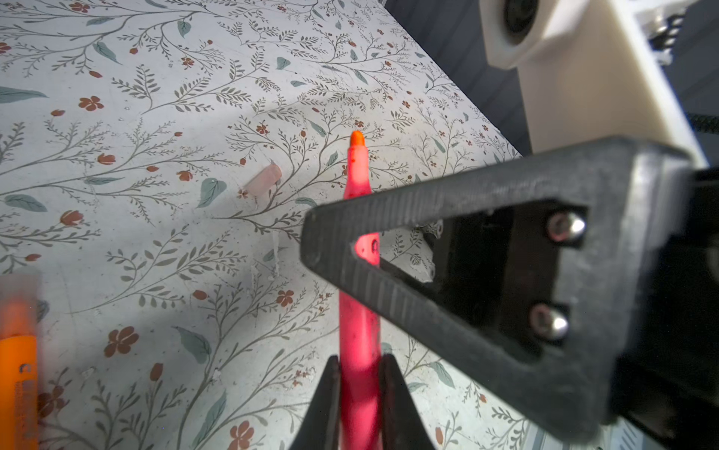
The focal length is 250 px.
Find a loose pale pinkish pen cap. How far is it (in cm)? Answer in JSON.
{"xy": [264, 180], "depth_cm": 24.5}
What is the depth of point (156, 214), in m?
0.202
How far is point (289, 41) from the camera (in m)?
0.385
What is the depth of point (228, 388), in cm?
17.1
